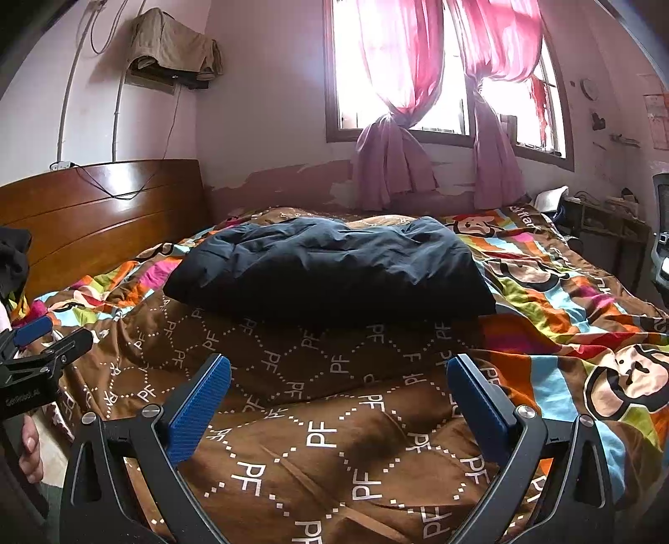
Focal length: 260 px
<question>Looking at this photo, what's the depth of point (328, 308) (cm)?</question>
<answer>34.6 cm</answer>
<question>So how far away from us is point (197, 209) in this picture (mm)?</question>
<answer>1589 mm</answer>
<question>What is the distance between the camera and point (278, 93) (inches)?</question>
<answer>53.1 in</answer>
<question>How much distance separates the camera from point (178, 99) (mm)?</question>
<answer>1215 mm</answer>
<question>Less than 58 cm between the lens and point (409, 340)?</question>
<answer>yes</answer>
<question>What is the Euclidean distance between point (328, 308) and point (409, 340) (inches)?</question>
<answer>4.7 in</answer>
